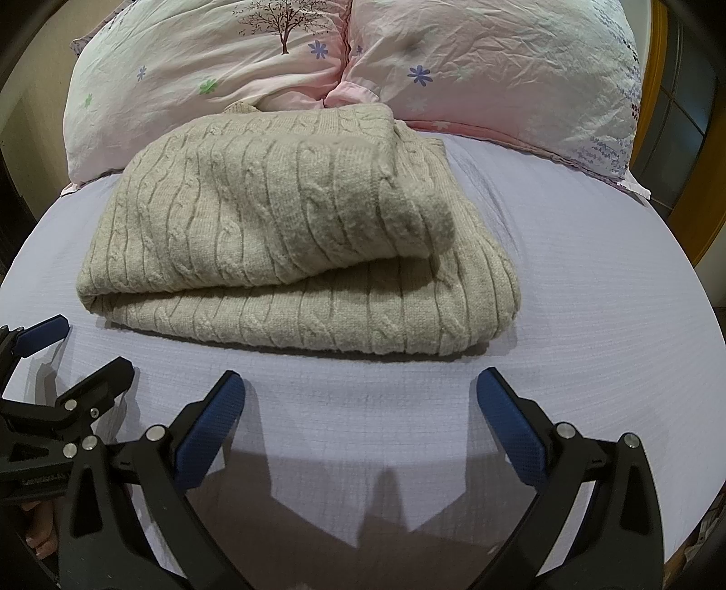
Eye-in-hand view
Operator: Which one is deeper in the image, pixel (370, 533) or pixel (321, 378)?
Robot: pixel (321, 378)
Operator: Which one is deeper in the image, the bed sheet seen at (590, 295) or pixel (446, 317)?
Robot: the bed sheet seen at (590, 295)
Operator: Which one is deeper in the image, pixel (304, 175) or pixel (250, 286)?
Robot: pixel (250, 286)
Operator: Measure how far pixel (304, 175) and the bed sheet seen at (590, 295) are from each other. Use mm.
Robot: 165 mm
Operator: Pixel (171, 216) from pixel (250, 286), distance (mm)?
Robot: 50 mm
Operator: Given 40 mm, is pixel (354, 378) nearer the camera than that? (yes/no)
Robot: no
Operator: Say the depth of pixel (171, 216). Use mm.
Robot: 98 mm
